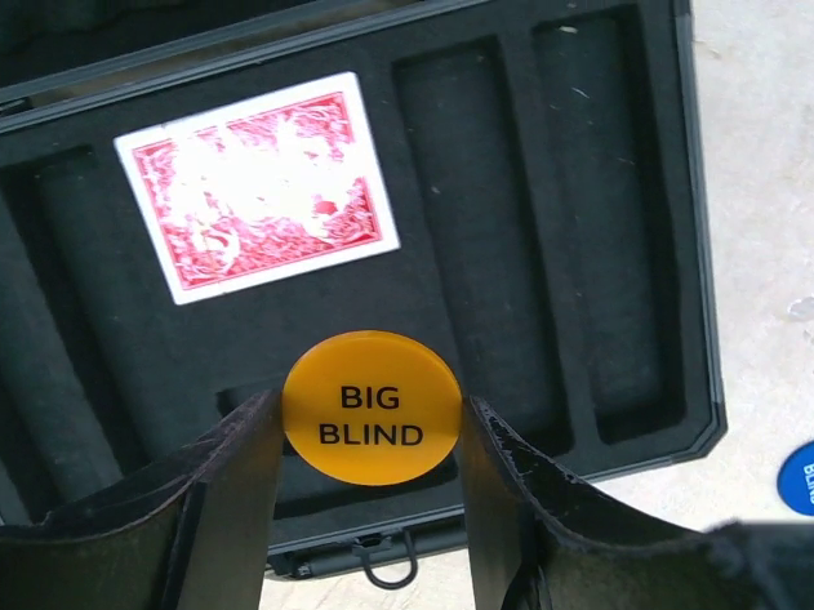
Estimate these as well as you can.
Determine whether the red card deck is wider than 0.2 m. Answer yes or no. no
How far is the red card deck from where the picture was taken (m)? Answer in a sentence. The depth is 0.206 m.
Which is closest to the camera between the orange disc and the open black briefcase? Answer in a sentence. I'd say the orange disc.
